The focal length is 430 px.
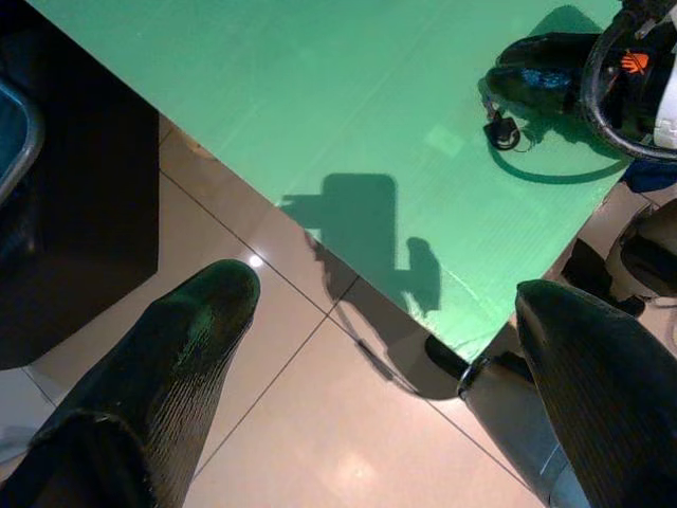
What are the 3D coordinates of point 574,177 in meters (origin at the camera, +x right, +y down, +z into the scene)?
(0.143, -0.053, 0.261)

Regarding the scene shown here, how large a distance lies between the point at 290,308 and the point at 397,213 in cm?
57.5

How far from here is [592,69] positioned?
18.5 centimetres

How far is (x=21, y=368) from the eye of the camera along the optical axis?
2.946 feet

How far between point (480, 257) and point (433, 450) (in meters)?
0.593

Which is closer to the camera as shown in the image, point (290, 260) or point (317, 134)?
point (317, 134)

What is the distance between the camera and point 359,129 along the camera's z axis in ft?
0.932

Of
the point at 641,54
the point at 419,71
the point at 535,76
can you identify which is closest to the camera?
the point at 641,54

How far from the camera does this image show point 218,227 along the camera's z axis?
86.2cm

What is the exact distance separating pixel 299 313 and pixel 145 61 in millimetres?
565

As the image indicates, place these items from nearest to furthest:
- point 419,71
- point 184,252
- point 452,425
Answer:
point 419,71 < point 452,425 < point 184,252

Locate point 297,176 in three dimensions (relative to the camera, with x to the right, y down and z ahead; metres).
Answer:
(-0.031, -0.058, 0.285)

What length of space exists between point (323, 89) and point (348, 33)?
0.045 metres

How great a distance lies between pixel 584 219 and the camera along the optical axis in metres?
0.256

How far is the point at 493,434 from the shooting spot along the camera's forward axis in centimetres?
37.9

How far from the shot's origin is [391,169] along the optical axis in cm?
27.8

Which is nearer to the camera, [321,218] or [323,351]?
[321,218]

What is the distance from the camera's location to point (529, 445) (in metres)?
0.315

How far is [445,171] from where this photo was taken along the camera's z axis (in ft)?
0.894

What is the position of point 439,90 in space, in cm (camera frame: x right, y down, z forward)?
(6.3, -11.5, 28.0)

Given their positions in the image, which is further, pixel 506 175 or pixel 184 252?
pixel 184 252

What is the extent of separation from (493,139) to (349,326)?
57.0cm

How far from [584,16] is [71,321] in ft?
3.121
